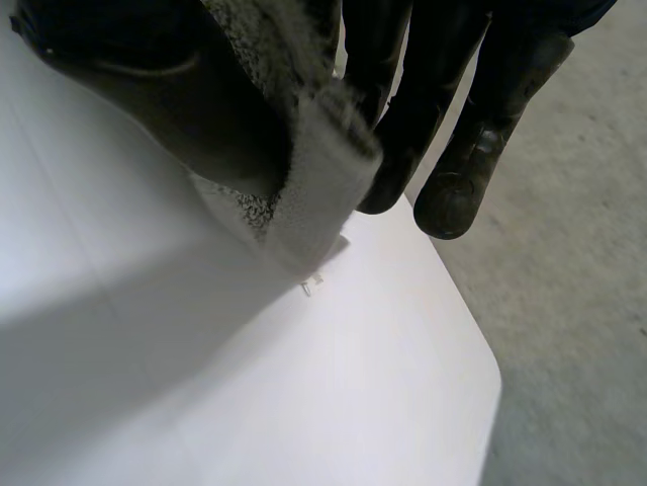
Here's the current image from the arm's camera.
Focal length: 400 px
I need the actual distance from the surface at (567, 422) to the surface at (564, 71), not the on-screen one. (in cm) -> 54.2
The surface at (564, 71) or the surface at (567, 422): which one is farther away from the camera? -> surface at (567, 422)
Which one is closer to the lens, the surface at (545, 268) or the surface at (372, 330), in this image? -> surface at (372, 330)
How far from the camera would you say the surface at (57, 304) is, in cm? -> 21.3
What's the range from the camera to the surface at (637, 113), in cm? -> 51.0
